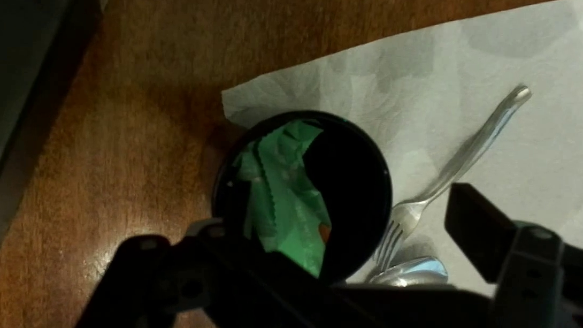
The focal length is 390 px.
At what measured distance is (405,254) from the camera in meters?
0.30

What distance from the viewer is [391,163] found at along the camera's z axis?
0.29m

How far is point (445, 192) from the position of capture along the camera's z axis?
0.994ft

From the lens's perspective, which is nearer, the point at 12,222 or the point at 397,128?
the point at 12,222

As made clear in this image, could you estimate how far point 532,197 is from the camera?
12.98 inches

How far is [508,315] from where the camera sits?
0.257 feet

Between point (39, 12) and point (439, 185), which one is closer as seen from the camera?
point (39, 12)

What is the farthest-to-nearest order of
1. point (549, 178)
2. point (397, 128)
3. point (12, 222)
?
point (549, 178) → point (397, 128) → point (12, 222)

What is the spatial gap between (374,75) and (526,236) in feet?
0.56

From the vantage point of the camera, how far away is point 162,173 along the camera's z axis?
24.4cm

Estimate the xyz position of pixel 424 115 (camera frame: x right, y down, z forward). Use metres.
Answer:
(0.096, -0.035, 0.287)

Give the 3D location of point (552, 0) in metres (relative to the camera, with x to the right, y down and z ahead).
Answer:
(0.197, -0.124, 0.303)

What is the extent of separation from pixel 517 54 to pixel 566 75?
5.2cm

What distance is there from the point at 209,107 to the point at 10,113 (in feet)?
0.36

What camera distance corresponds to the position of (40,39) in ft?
0.52

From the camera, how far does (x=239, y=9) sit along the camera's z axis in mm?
239

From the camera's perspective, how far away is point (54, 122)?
22.1 cm

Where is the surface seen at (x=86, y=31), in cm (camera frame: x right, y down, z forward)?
(-10.8, -7.0, 20.1)

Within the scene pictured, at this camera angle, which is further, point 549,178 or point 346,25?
point 549,178

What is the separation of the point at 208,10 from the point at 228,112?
0.204 feet

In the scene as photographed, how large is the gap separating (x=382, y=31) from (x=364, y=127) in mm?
66

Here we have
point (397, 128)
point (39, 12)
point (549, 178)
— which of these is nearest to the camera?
point (39, 12)

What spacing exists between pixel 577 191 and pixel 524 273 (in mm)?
310
